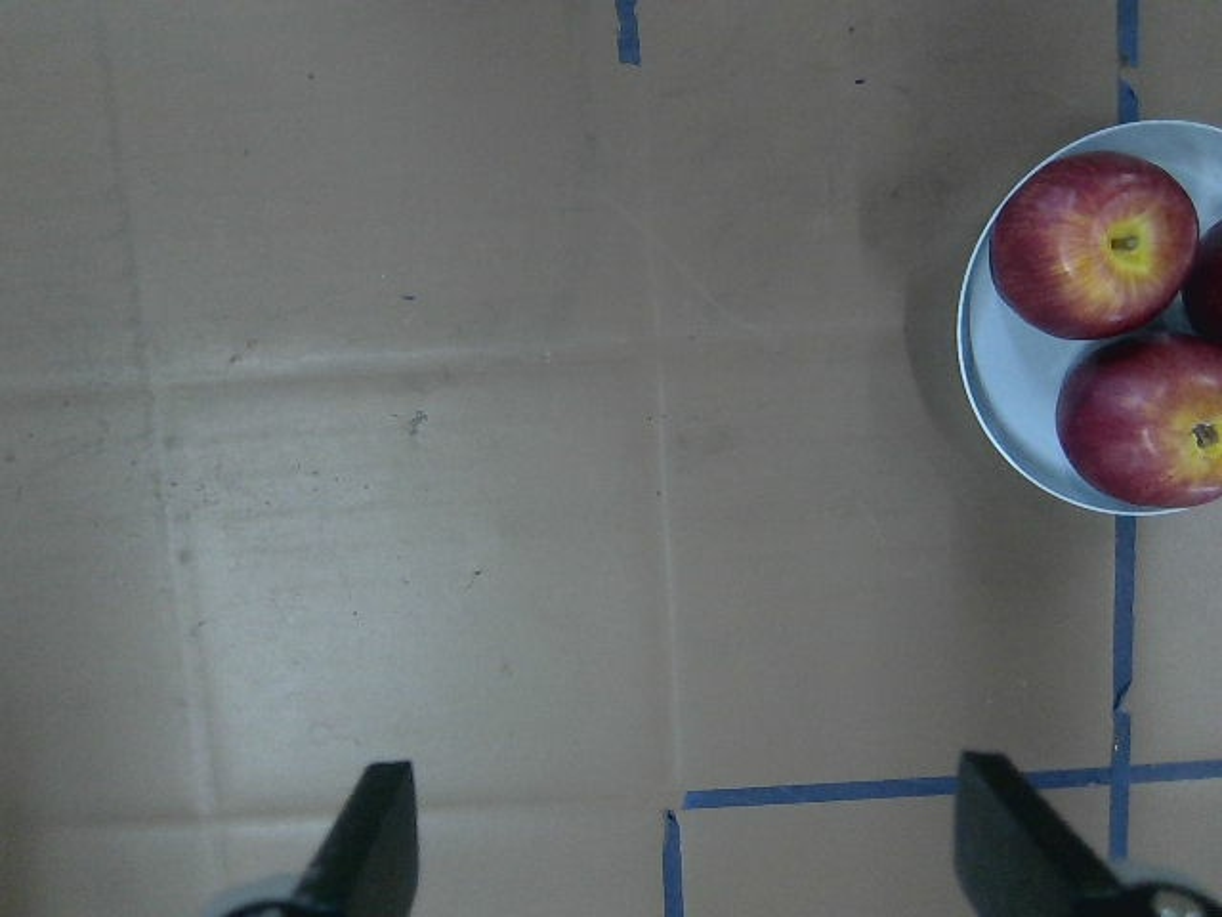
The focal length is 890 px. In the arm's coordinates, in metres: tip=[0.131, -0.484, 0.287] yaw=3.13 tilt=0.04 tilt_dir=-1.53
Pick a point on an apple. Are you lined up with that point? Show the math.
Apple: pixel (1093, 243)
Where the gripper would land: (645, 540)
Error right in the image ~ 0.182 m
Error up in the image ~ 0.129 m
Image right, in the arm's axes = (cos(yaw), sin(yaw)) = (cos(3.13), sin(3.13)) = (-1.000, 0.012)
Image up, in the arm's axes = (-sin(yaw), cos(yaw)) = (-0.012, -1.000)
Move = error right * image right + error up * image up = 0.182 * (-1.000, 0.012) + 0.129 * (-0.012, -1.000) = (-0.184, -0.127) m
Target = tip + move = (0.131, -0.484) + (-0.184, -0.127) = (-0.053, -0.611) m
Length of the move = sqrt((-0.184)**2 + (-0.127)**2) = 0.224 m
Lined up (within 0.02 m)? 0.224 >= 0.02, so no
